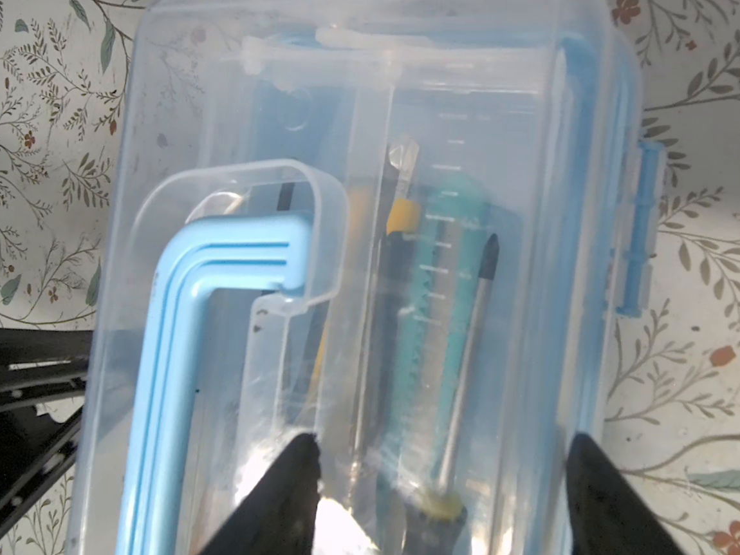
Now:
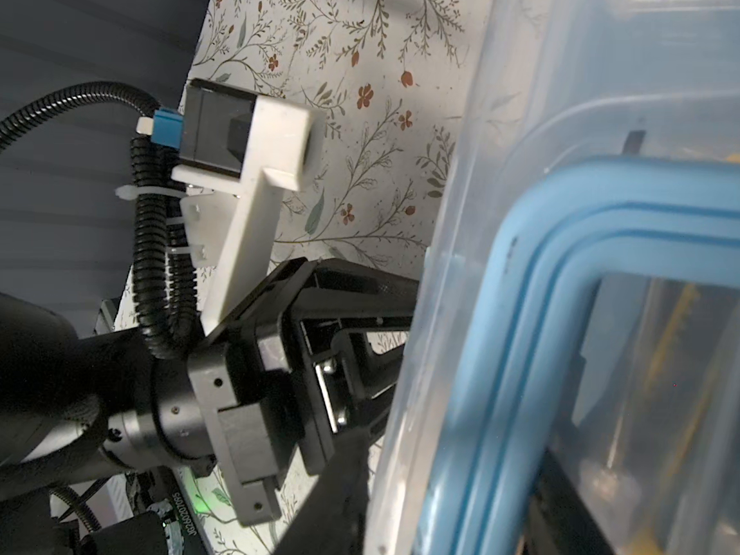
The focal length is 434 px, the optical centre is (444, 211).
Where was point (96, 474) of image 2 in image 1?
moved
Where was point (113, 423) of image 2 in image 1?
moved
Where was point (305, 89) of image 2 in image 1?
[67, 163]
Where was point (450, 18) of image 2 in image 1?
[192, 83]
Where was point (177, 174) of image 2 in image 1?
moved
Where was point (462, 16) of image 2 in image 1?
[202, 80]
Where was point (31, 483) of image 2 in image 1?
moved
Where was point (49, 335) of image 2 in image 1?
moved
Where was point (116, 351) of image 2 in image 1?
moved
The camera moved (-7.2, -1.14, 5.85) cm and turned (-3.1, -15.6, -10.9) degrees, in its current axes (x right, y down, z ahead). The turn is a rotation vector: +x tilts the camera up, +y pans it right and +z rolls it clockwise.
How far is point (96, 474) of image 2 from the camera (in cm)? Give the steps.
Match in image 1: it moved, so can't triangulate
Depth ≈ 17.1 cm
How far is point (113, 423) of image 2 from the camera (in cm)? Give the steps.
Match in image 1: it moved, so can't triangulate
Depth ≈ 16.7 cm
